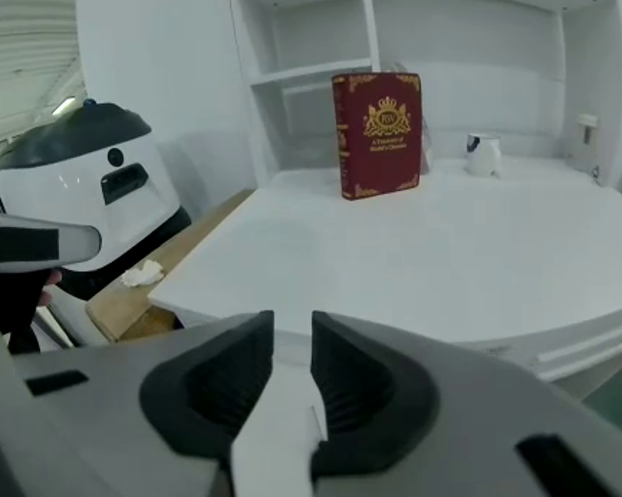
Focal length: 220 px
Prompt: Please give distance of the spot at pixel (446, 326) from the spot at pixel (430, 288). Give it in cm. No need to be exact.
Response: approximately 5 cm

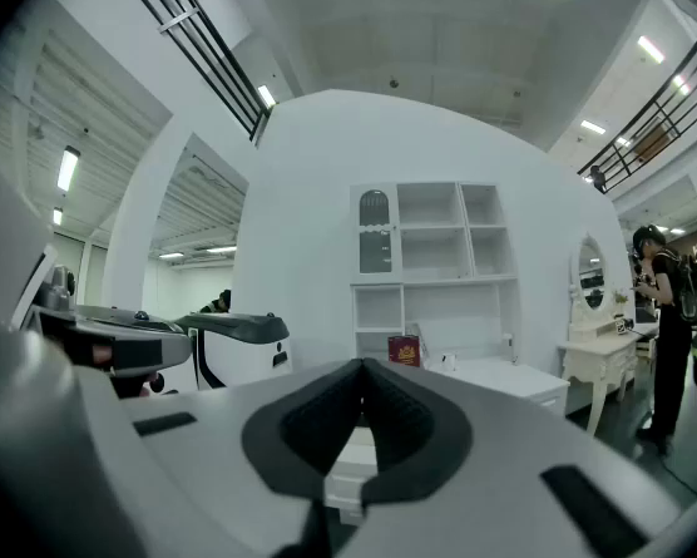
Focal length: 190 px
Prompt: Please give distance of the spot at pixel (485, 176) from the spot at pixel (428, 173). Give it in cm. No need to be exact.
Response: approximately 50 cm

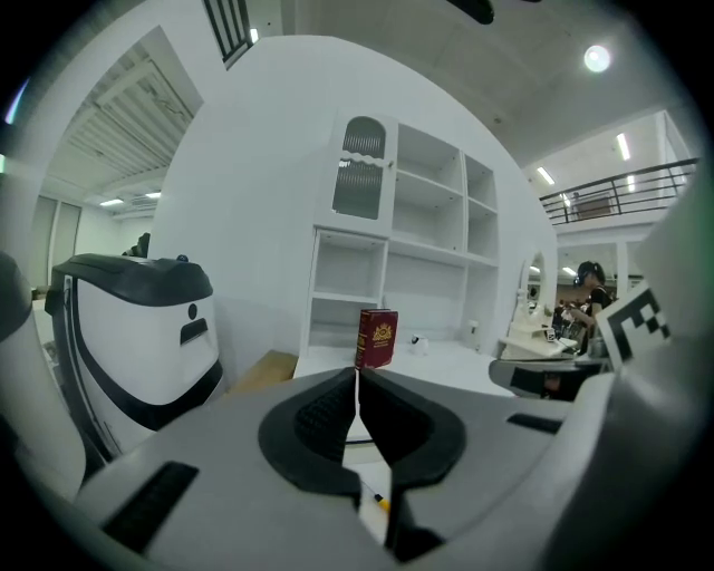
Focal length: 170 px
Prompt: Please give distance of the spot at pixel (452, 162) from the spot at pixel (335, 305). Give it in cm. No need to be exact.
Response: approximately 108 cm

